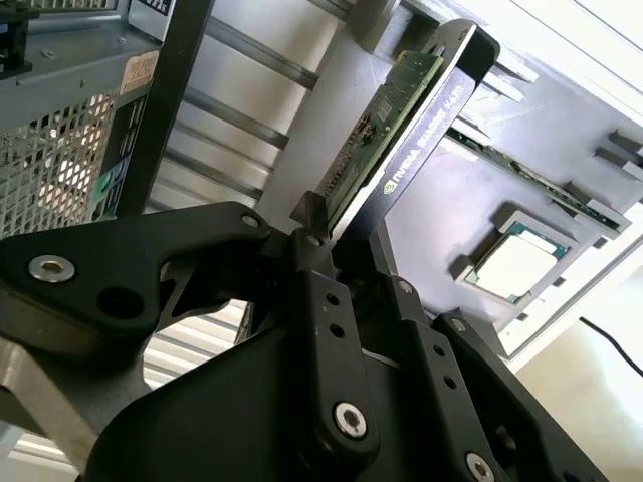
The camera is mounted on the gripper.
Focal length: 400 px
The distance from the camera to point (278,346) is 7.9 cm.
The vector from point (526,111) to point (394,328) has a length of 18.6 cm.
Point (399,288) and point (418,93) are 5.9 cm apart.
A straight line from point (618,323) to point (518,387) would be 175.7 cm long.
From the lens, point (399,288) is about 11.6 cm away.
